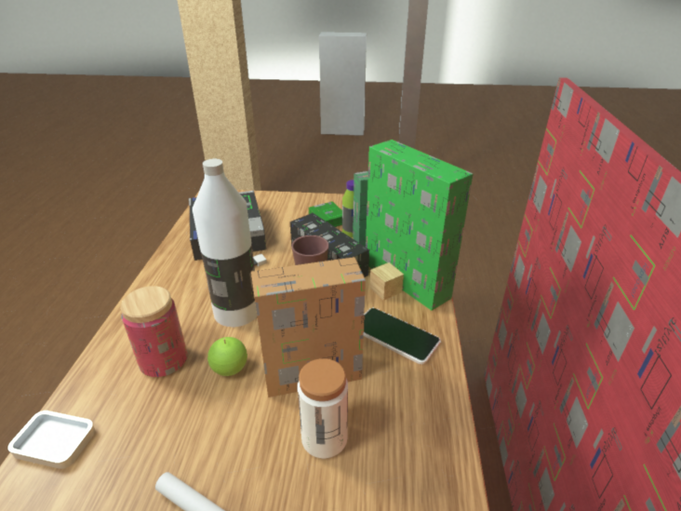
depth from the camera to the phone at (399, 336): 85 centimetres.
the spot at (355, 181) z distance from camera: 102 centimetres.
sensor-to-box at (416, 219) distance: 85 centimetres.
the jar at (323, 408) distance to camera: 60 centimetres.
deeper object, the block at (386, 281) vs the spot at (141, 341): The block at (386, 281).
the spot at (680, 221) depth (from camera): 64 centimetres.
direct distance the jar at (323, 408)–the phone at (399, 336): 29 centimetres.
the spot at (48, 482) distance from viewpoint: 64 centimetres.
